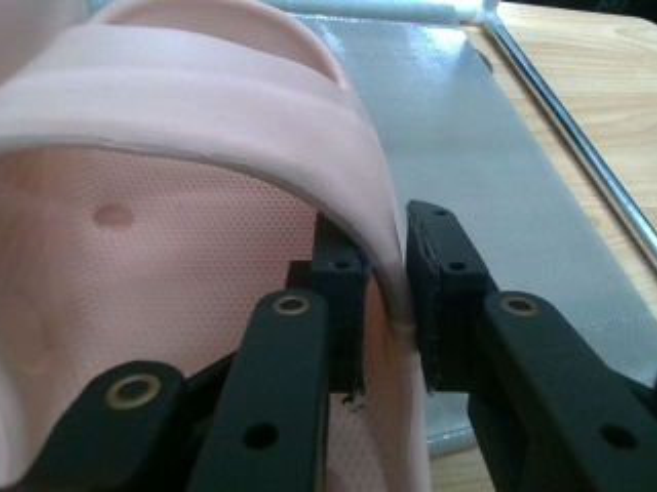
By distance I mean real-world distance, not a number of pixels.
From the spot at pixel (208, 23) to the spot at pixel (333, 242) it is 11.9cm.
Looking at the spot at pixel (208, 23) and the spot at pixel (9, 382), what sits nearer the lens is the spot at pixel (9, 382).
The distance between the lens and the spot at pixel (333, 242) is 9.0cm.
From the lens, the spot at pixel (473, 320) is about 7.8cm away.
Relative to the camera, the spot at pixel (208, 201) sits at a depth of 14.8cm.
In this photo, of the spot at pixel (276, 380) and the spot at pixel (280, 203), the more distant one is the spot at pixel (280, 203).
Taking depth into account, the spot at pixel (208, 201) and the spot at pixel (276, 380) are 10.0cm apart.
